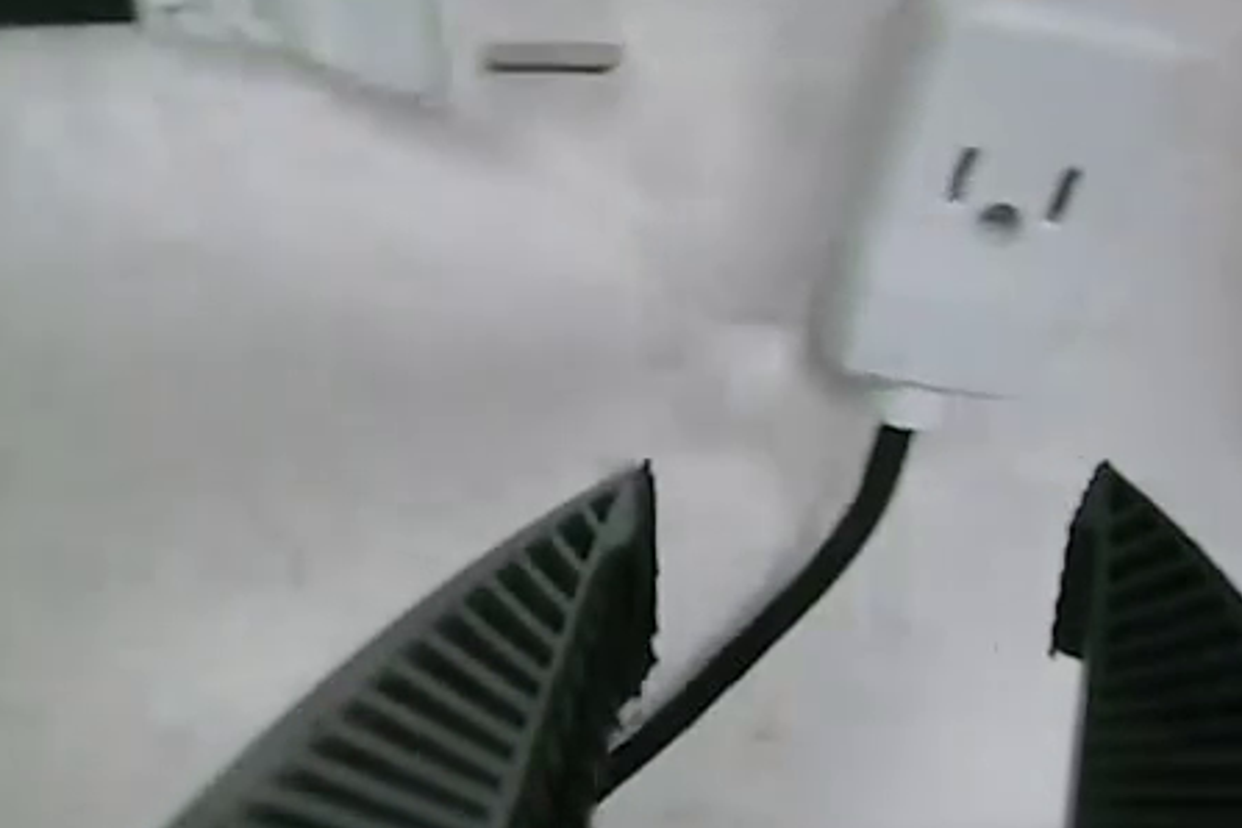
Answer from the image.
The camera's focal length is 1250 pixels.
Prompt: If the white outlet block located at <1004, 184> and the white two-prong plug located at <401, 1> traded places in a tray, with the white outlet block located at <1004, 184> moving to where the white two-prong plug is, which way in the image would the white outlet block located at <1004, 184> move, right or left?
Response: left

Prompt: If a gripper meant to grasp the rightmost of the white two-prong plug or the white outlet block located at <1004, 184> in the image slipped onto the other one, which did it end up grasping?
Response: the white two-prong plug

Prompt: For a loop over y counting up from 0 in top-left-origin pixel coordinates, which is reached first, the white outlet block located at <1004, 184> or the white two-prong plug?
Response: the white two-prong plug

